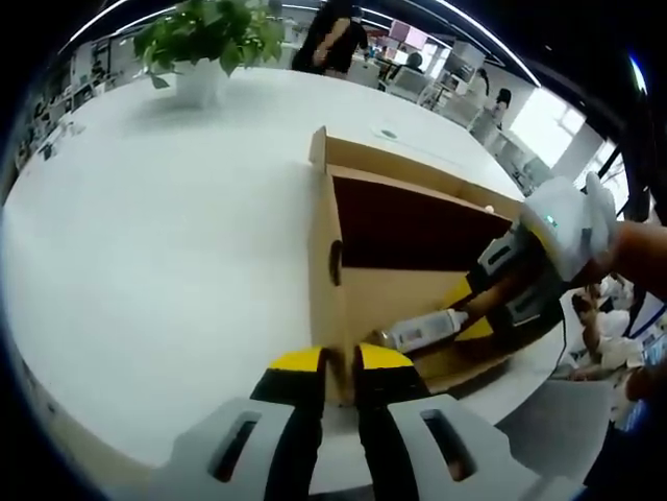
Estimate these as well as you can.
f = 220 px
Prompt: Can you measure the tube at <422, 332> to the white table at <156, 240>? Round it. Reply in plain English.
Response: Around 28 cm, point to point.

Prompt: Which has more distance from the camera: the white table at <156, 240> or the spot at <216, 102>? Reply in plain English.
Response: The spot at <216, 102> is further away.

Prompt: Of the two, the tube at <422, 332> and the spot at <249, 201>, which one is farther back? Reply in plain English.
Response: Probably the spot at <249, 201>.

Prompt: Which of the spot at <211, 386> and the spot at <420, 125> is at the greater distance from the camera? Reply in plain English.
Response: Probably the spot at <420, 125>.

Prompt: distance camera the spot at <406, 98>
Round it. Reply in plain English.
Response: Looks like 209 cm.

